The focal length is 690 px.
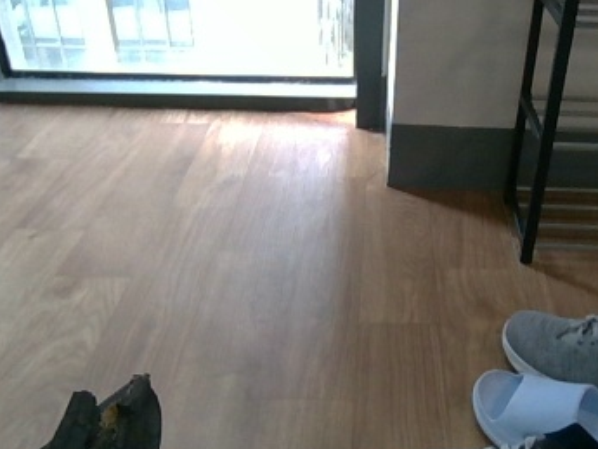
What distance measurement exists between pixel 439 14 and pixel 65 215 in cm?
67.3

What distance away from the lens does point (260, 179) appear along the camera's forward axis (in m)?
1.24

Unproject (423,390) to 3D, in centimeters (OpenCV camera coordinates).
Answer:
(14.1, 18.7, 76.3)

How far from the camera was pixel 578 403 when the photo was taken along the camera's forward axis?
0.62 metres

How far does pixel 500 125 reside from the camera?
1.08 metres

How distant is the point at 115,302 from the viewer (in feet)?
3.10

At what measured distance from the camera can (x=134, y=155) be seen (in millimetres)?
1360

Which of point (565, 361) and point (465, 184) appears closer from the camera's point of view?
point (565, 361)

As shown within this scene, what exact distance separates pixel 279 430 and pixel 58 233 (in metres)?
0.56

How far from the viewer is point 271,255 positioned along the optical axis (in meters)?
1.02

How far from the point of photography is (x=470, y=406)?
2.420 feet

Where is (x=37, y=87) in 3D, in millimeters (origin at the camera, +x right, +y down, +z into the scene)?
(-580, -304, 1626)

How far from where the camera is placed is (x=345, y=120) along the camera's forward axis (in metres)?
1.46

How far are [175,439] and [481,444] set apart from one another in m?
0.32

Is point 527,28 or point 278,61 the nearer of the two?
point 527,28

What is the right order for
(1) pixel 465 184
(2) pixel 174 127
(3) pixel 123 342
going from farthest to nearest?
(2) pixel 174 127 → (1) pixel 465 184 → (3) pixel 123 342

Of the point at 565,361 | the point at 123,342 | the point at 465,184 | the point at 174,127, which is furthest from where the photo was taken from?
the point at 174,127

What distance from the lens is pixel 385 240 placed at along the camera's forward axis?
1.04 meters

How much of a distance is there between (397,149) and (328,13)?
61.7cm

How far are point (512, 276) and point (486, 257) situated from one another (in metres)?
0.06

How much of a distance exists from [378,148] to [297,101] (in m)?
0.27

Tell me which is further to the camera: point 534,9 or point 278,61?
point 278,61

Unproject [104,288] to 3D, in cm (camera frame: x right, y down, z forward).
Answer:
(-26.3, 8.9, 97.6)
